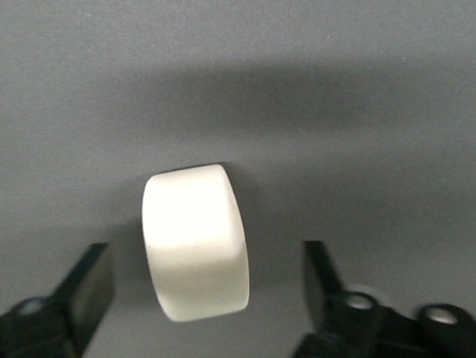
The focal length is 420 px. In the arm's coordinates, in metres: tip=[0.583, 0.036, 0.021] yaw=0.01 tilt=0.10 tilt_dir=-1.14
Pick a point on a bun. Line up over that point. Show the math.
Bun: pixel (196, 241)
Where the gripper would land: (209, 276)
Error right in the picture ≈ -0.004 m
Error up in the picture ≈ 0.022 m
Picture right, in the arm's axes = (cos(yaw), sin(yaw)) = (cos(0.01), sin(0.01)) = (1.000, 0.010)
Picture up, in the arm's axes = (-sin(yaw), cos(yaw)) = (-0.010, 1.000)
Move = error right × picture right + error up × picture up = -0.004 × (1.000, 0.010) + 0.022 × (-0.010, 1.000) = (-0.004, 0.022) m
Target = tip + move = (0.583, 0.036) + (-0.004, 0.022) = (0.579, 0.058) m
Distance to move = √((-0.004)² + 0.022²) = 0.022 m
Already lined up (within 0.02 m)? 0.022 ≥ 0.02, so no
